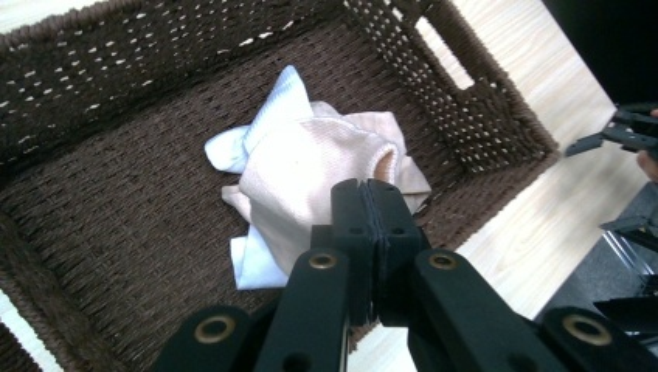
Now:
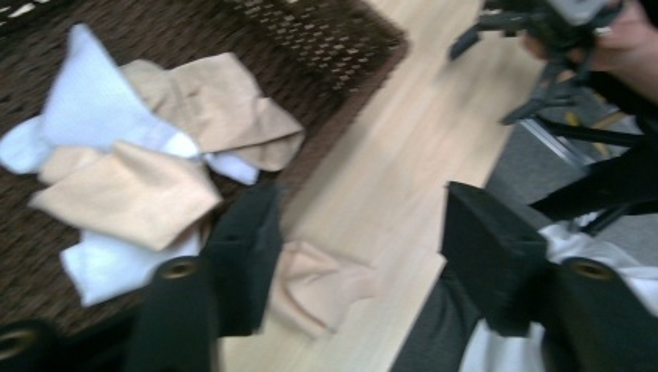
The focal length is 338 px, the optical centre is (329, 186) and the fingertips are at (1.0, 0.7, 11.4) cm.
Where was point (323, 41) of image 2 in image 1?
[472, 124]
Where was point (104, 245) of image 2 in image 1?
[264, 246]
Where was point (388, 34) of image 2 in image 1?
[543, 142]
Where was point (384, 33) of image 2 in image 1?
[539, 140]
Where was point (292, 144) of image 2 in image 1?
[418, 200]
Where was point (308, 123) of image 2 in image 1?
[432, 184]
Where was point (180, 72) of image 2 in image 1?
[351, 118]
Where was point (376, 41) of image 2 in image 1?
[529, 143]
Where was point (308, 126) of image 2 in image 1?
[432, 186]
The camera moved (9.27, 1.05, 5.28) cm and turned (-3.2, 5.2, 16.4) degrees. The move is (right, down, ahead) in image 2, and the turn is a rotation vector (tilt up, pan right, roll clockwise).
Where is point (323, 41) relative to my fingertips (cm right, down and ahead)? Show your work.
Same point in image 1: (472, 124)
Lens distortion: small
With the camera's turn undone = (472, 124) rotated by (3.2, -5.2, -16.4) degrees = (414, 74)
Disparity in x = 414 - 323 = 91 px
Pixels from centre = 414 - 329 = 85 px
Depth = (focal length * move right - pixels from centre * move ahead) / disparity = (338 * 9.27 - 85 * 5.28) / 91 = (3133.26 - 448.8) / 91 = 2684.46 / 91 = 29.5 cm
Right of the camera = (x - centre x) * depth / focal length = (323 - 329) * 29.5 / 338 = -0.5 cm
Down from the camera = (y - centre y) * depth / focal length = (41 - 186) * 29.5 / 338 = -12.7 cm
Offset = (right, down, depth) - fingertips = (-0.5, -12.7, 29.5) - (1.0, 0.7, 11.4) = (-1.5, -13.4, 18.1) cm
Between the fingers? no
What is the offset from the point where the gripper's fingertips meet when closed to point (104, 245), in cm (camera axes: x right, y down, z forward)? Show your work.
Same point in image 1: (264, 246)
Lens distortion: small
With the camera's turn undone = (264, 246) rotated by (3.2, -5.2, -16.4) degrees = (250, 248)
Disparity in x = 250 - 104 = 146 px
Pixels from centre = 250 - 329 = -79 px
Depth = (focal length * move right - pixels from centre * move ahead) / disparity = (338 * 9.27 - (-79) * 5.28) / 146 = (3133.26 - (-417.12)) / 146 = 3550.38 / 146 = 24.3 cm
Right of the camera = (x - centre x) * depth / focal length = (104 - 329) * 24.3 / 338 = -16.2 cm
Down from the camera = (y - centre y) * depth / focal length = (245 - 186) * 24.3 / 338 = 4.2 cm
Offset = (right, down, depth) - fingertips = (-16.2, 4.2, 24.3) - (1.0, 0.7, 11.4) = (-17.2, 3.5, 12.9) cm
Between the fingers? no
